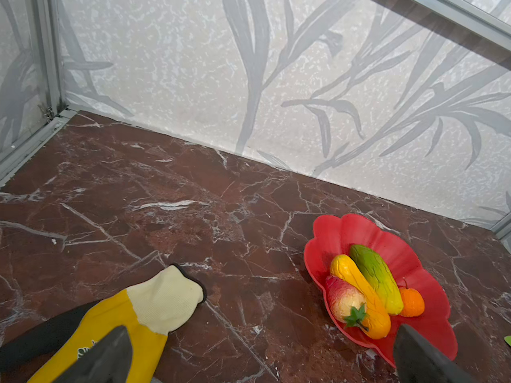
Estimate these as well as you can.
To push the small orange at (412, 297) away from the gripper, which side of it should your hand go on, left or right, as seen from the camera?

left

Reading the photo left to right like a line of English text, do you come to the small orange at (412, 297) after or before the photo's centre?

after

